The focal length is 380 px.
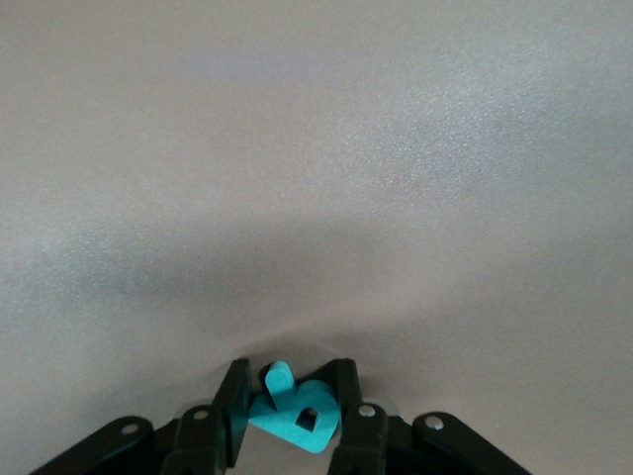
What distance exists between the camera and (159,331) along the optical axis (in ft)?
0.511

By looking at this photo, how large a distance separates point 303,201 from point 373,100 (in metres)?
0.048

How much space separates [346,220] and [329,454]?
3.87 inches

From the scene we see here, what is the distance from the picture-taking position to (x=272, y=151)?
150mm

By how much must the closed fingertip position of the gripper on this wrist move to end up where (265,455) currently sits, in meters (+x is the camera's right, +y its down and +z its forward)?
(-0.011, 0.031, -0.004)

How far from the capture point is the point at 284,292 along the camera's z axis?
154 mm

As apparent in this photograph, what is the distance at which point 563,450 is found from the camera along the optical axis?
159mm

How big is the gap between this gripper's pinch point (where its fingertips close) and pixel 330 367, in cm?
1.9

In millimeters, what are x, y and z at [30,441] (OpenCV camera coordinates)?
(-121, 85, 160)

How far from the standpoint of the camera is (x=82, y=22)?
14.7cm

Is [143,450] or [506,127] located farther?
[506,127]

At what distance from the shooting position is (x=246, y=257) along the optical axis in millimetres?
153

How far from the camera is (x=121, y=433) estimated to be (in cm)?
10.4

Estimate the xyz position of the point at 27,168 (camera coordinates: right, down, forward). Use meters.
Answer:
(-0.116, -0.028, 0.151)

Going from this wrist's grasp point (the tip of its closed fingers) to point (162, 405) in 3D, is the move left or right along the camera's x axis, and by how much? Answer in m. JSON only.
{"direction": "left", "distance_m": 0.054}

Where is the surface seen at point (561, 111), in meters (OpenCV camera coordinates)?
(0.095, -0.050, 0.148)

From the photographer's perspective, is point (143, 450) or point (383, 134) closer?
point (143, 450)

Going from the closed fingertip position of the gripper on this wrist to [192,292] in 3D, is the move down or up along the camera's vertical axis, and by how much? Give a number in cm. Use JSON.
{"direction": "up", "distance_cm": 3.8}

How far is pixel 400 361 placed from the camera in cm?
15.6

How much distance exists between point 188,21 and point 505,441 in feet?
0.698

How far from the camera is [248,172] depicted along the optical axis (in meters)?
0.151

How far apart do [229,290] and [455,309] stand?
0.300ft

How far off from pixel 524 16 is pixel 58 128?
0.187m

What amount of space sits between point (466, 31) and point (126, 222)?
0.502 ft
